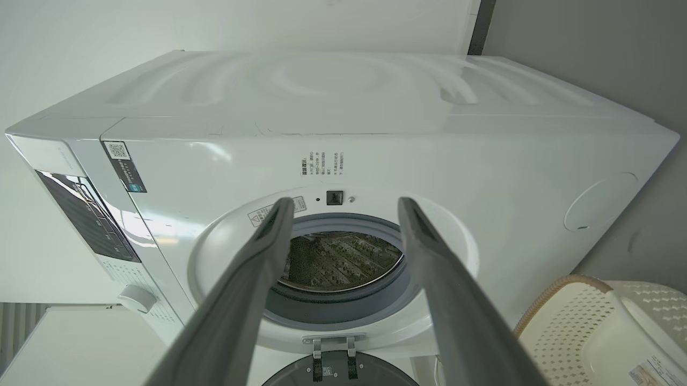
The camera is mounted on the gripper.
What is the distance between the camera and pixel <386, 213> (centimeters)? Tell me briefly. Relative to the camera, pixel <386, 213> sits at a depth of 37.9 cm.
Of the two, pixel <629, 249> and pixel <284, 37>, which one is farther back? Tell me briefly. In this photo, of pixel <629, 249> and pixel <284, 37>, the more distant one is pixel <284, 37>.
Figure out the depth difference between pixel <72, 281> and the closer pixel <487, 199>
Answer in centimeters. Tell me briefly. The depth of pixel <72, 281> exceeds that of pixel <487, 199> by 87.1 cm.
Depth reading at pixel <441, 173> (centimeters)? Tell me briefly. In camera coordinates, pixel <441, 173> has a depth of 31.8 cm.
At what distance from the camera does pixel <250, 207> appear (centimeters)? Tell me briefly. Seen from the camera, pixel <250, 207> lies at a depth of 34.8 cm.
